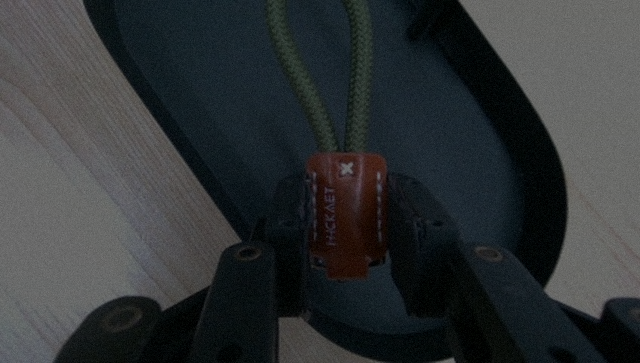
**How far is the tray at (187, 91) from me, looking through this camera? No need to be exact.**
Roughly 18 centimetres from the viewpoint.

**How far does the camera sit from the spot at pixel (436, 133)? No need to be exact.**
19 centimetres or so.

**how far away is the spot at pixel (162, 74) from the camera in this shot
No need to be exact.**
The depth is 18 centimetres.

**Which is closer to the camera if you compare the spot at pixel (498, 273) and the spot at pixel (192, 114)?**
Going with the spot at pixel (498, 273).

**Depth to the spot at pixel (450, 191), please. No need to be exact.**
19 centimetres from the camera.

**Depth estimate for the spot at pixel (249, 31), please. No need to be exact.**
Maybe 19 centimetres.

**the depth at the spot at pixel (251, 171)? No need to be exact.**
About 18 centimetres.

